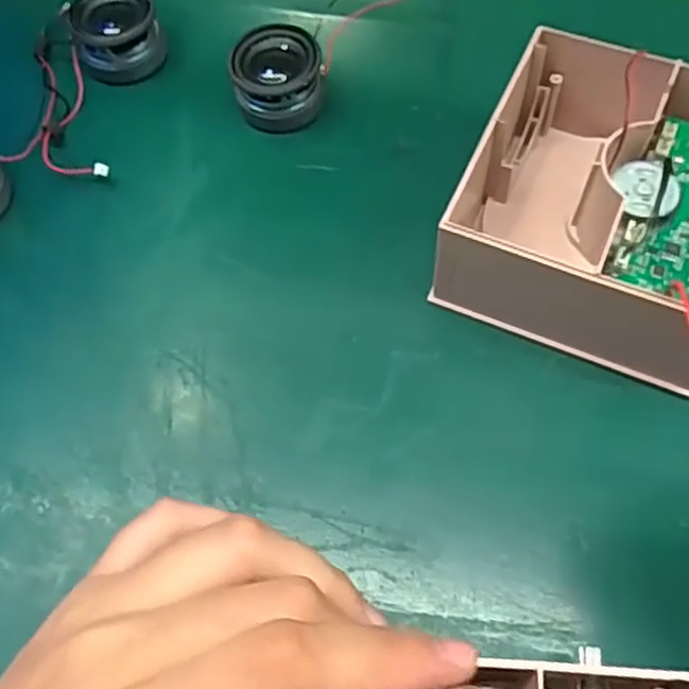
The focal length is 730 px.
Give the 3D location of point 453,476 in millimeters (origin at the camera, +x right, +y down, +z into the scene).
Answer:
(39, 47, 259)

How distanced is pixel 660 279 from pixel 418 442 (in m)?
0.100

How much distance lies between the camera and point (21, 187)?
0.315m

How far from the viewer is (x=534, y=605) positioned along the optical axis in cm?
23.7

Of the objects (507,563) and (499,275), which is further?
(499,275)

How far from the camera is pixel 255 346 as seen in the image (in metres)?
0.283

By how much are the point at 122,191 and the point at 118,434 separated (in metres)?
0.107

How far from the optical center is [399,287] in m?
0.290

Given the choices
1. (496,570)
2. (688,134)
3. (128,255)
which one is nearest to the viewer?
(496,570)

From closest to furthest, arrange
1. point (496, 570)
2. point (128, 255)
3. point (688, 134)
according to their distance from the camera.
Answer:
point (496, 570) < point (688, 134) < point (128, 255)

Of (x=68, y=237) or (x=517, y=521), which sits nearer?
(x=517, y=521)

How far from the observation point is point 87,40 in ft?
1.053

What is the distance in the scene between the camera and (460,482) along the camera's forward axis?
0.847ft

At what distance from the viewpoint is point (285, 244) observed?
29.9 cm

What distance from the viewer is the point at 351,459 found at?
0.262m

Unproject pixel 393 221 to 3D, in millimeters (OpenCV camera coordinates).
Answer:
(20, -51, 303)

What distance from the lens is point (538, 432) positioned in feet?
0.870

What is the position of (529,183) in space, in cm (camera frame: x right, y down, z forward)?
(7.4, -6.5, 29.7)

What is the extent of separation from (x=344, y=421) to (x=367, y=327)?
3.9cm

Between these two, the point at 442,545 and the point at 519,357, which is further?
the point at 519,357

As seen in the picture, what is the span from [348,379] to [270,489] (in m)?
0.051

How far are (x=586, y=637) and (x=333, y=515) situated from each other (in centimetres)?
9.0

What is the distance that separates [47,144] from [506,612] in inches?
10.31
